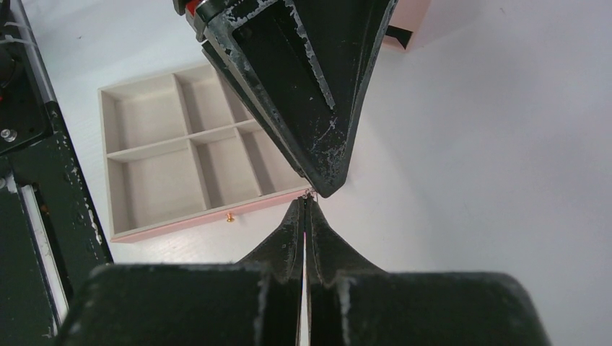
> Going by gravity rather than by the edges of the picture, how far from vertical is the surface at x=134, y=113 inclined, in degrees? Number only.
88
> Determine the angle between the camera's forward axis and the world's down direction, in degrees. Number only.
15
